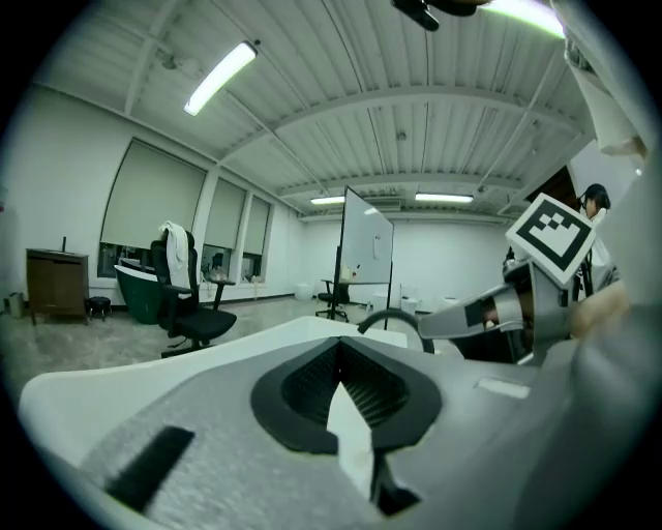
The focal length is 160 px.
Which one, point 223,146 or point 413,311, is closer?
point 223,146

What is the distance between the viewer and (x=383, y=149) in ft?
7.270

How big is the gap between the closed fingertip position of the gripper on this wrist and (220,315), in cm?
155.5

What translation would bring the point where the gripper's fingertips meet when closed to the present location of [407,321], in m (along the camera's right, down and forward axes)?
(0.155, 0.086, 0.228)

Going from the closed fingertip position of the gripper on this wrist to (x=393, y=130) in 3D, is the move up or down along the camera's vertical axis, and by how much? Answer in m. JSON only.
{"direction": "up", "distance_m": 1.946}

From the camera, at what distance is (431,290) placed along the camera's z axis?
3841mm

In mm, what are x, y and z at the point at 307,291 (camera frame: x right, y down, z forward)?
(-873, 853, 4469)

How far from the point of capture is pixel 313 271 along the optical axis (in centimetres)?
500.3

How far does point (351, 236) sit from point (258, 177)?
3170 millimetres

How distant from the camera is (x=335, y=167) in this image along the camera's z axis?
2855 millimetres

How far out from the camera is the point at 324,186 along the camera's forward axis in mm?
3322

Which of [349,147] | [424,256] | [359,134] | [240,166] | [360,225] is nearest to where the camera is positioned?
[360,225]

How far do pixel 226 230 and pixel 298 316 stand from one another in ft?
8.017

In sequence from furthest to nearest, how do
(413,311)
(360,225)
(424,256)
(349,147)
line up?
(424,256)
(413,311)
(349,147)
(360,225)

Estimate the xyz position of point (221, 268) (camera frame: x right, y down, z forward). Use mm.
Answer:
(-2554, 142, 2993)

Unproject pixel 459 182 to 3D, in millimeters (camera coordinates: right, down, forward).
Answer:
(2318, -1513, 2338)

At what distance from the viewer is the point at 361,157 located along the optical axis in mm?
2506

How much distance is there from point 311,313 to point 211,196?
322.5cm

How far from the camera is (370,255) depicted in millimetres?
1769

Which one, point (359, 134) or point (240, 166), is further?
point (240, 166)

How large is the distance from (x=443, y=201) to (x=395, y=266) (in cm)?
217.5

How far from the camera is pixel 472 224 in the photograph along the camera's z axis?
3.519m

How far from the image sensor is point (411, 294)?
387.2 centimetres

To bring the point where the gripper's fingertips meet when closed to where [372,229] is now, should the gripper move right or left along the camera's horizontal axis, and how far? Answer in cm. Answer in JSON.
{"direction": "right", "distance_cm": 41.0}

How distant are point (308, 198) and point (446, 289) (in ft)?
14.858

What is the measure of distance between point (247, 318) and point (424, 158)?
13.674 ft
